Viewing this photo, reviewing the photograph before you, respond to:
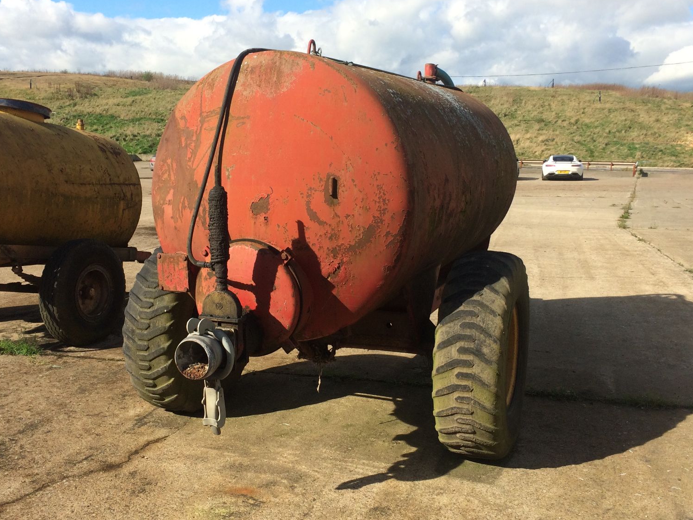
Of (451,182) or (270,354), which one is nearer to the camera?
(451,182)

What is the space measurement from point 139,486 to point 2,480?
2.56 feet

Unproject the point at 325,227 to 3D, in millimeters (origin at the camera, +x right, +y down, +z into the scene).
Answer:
(-107, -164, 3393)

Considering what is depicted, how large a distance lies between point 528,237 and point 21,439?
10.9 m

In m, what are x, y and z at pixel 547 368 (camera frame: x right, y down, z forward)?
(1.69, 0.91, 5.64)

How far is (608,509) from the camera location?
10.9 ft

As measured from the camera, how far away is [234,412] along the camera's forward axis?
4648 millimetres

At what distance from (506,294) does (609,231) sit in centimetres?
1150

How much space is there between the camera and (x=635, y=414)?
4.61m

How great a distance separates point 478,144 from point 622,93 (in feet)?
229

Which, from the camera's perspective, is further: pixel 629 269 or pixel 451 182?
pixel 629 269

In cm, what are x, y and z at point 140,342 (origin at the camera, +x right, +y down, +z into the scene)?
(-131, 52, 418)

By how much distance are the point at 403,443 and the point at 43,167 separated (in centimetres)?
451

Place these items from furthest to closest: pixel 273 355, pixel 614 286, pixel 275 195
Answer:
pixel 614 286 → pixel 273 355 → pixel 275 195

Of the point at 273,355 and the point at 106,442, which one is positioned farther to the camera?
the point at 273,355

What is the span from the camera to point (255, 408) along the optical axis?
4.72 metres

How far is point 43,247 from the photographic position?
6465 mm

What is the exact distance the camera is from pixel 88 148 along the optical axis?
23.6ft

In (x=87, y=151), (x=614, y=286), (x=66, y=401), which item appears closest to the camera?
(x=66, y=401)

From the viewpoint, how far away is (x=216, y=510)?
10.7 feet

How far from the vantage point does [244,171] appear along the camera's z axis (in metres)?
3.49

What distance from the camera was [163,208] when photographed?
383cm

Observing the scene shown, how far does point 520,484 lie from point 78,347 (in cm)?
443
